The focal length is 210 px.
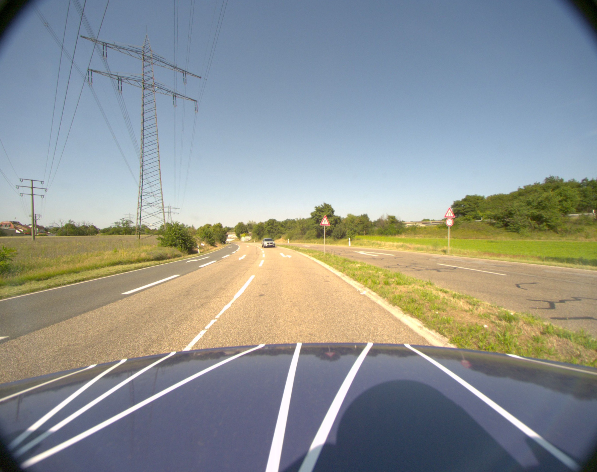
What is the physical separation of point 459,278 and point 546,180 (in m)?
96.5

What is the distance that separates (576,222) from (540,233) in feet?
20.8

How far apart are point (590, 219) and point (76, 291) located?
6518 centimetres

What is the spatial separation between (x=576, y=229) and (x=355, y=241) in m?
38.0

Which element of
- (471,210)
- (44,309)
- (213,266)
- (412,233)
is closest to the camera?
(44,309)

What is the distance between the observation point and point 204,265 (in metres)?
13.6

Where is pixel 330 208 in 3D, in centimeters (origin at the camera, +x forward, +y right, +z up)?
(4681, 698, 667)

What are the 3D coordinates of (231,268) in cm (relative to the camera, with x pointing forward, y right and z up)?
(1180, -384, -170)

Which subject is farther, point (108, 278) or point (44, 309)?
point (108, 278)

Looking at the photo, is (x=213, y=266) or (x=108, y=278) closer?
(x=108, y=278)

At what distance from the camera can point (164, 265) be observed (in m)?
14.5

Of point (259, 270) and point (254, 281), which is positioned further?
point (259, 270)

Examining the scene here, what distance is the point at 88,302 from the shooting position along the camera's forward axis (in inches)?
235

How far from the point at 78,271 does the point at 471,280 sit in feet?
57.7

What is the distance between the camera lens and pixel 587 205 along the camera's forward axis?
177 ft

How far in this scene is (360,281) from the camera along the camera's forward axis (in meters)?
6.63

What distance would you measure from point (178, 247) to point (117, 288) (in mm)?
19485

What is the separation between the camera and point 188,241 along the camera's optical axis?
26.9m

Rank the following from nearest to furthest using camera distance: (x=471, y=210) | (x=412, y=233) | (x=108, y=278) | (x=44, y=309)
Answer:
(x=44, y=309)
(x=108, y=278)
(x=412, y=233)
(x=471, y=210)

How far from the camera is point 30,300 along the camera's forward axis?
21.3 ft

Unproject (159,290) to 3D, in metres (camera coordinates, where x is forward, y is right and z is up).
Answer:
(7.10, -4.74, -1.78)

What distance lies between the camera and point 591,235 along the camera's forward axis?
108 feet

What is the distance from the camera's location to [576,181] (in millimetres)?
64386
